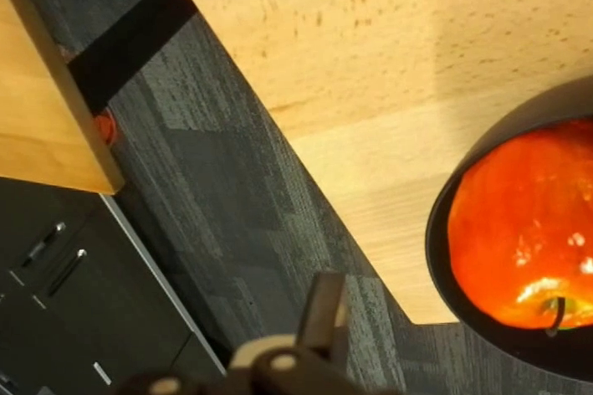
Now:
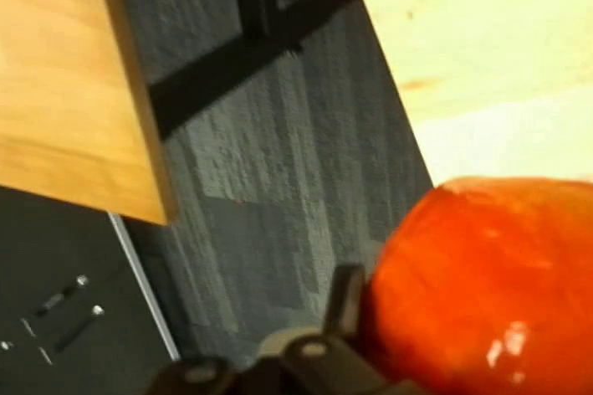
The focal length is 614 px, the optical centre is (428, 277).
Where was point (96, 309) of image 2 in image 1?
[80, 252]
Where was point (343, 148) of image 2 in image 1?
hidden
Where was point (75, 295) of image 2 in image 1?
[56, 242]
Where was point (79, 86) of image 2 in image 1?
[2, 75]
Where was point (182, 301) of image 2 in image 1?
[164, 233]
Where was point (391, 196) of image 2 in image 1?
hidden
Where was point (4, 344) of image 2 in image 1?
out of view
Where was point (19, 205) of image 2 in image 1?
out of view
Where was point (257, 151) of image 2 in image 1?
[210, 81]
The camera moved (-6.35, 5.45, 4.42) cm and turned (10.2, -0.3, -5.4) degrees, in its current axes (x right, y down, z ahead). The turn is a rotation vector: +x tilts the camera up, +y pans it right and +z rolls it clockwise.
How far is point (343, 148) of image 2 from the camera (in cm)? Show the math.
Match in image 1: hidden, so can't triangulate
Depth ≈ 137.1 cm
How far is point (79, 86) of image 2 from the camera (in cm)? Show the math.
Match in image 1: (2, 75)
Lens distortion: small
Corrected for the turn = (2, 75) rotated by (-10.2, 0.3, 5.4) degrees = (41, 154)
Disparity in y = 154 − 86 = 68 px
Pixels from centre = 154 − 277 = -123 px
Depth = (focal length × move down − pixels from centre × move ahead) ÷ disparity = (614 × 5.45 − (-123) × 4.42) ÷ 68 = (3346.3 − (-543.66)) ÷ 68 = 3889.96 ÷ 68 = 57.2 cm
